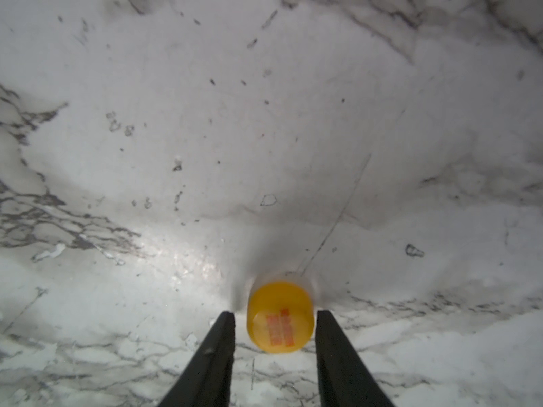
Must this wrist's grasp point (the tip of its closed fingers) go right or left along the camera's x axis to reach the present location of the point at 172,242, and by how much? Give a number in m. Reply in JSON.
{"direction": "left", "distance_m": 0.044}

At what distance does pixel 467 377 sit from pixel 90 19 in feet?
0.712

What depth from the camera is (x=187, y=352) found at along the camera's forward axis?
0.373ft

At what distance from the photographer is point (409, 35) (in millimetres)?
73

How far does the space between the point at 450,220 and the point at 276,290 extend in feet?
0.254

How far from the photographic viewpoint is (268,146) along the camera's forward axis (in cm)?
8.4

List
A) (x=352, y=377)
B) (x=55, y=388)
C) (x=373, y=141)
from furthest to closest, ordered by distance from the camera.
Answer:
(x=55, y=388) → (x=373, y=141) → (x=352, y=377)

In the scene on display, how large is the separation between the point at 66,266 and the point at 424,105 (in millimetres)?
155

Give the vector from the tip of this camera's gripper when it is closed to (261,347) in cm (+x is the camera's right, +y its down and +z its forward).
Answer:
(-0.8, 0.9, 0.2)

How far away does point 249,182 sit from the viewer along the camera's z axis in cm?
8.8

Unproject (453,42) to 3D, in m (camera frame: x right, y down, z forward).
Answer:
(0.061, -0.050, 0.073)

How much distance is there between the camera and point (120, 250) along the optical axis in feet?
0.320

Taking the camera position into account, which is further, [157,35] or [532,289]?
[532,289]

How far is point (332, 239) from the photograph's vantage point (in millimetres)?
95

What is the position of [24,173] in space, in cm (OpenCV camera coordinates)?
(-9.3, -1.1, 8.8)

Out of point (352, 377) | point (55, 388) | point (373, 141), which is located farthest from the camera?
point (55, 388)

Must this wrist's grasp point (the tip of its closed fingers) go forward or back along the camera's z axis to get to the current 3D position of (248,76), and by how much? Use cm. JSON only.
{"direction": "back", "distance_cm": 1.9}

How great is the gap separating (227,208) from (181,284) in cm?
4.0

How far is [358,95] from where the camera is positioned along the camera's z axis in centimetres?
7.9

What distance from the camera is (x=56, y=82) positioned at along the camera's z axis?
0.258ft

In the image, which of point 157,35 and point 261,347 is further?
point 261,347

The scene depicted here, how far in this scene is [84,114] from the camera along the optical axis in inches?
3.22

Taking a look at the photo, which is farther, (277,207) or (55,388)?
(55,388)

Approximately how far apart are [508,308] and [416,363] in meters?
0.049

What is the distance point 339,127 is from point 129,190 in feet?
0.271

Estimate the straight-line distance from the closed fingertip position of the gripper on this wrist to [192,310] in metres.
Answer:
0.041

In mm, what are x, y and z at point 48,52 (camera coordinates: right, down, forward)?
(-74, -47, 76)
